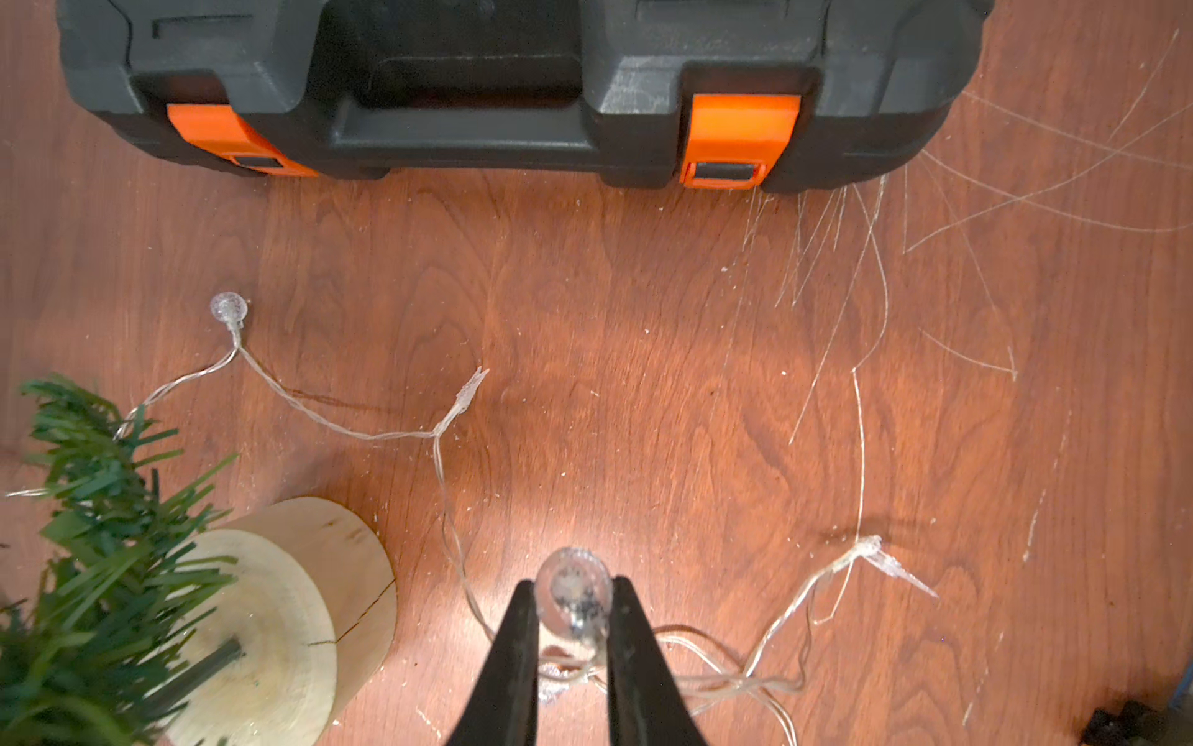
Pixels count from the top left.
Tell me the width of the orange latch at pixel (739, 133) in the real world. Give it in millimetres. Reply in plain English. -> Roughly 34 millimetres.
